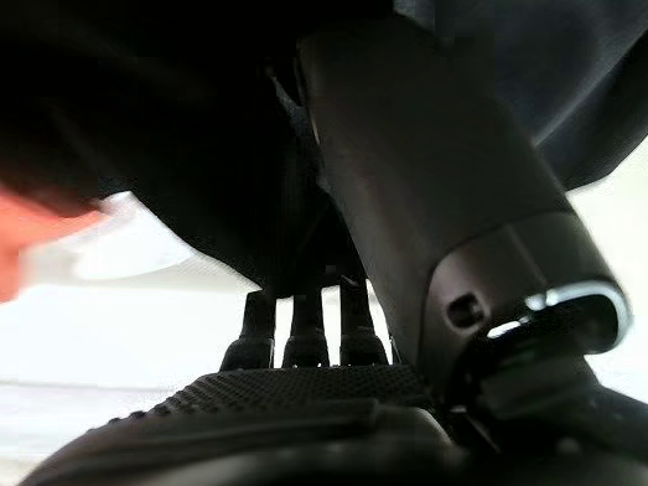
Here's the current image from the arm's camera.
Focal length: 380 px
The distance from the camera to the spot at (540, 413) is 5 centimetres.
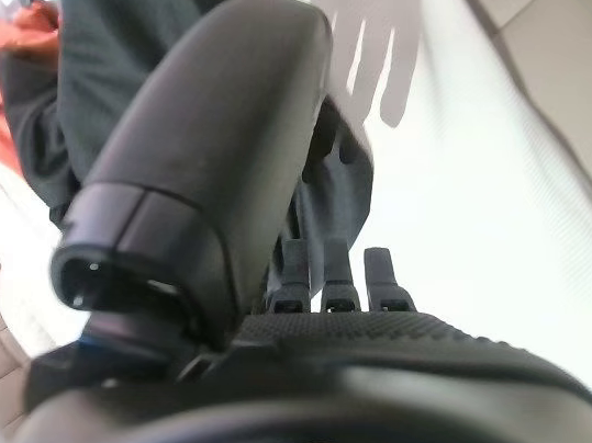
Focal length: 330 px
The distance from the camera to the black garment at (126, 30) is 20 centimetres.
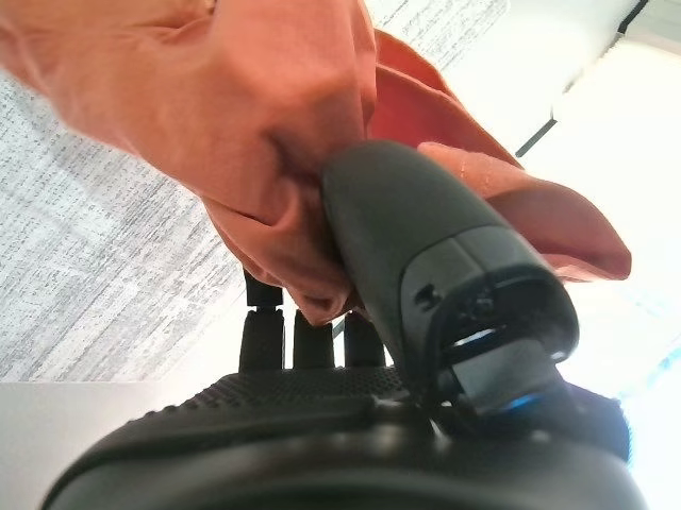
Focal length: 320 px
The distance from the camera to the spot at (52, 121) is 58 centimetres.
